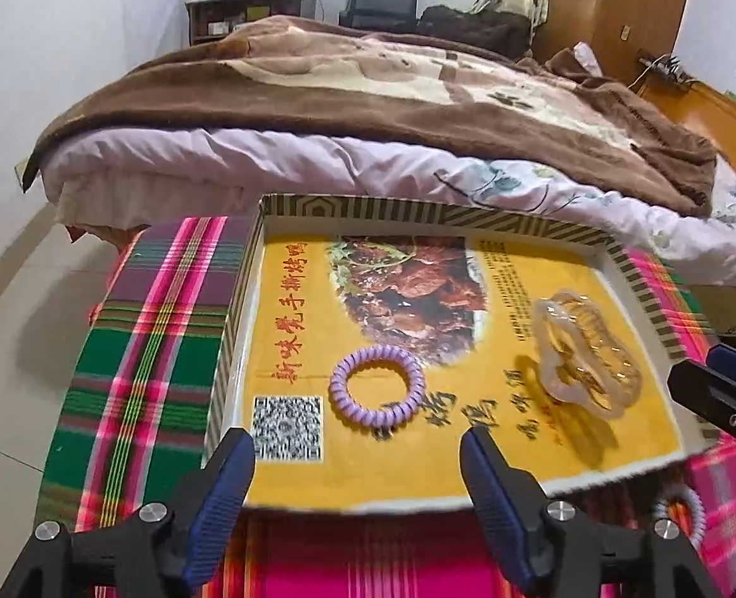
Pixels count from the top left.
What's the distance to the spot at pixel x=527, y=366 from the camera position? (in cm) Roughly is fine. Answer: Around 24 centimeters
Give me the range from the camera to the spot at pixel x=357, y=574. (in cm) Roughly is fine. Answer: Around 15 centimeters
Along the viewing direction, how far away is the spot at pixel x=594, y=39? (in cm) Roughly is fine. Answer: Around 143 centimeters
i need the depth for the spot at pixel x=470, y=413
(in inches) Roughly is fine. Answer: Around 8 inches
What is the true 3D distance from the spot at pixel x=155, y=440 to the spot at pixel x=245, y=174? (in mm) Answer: Around 448 millimeters
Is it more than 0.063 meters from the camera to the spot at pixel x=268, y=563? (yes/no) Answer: Yes
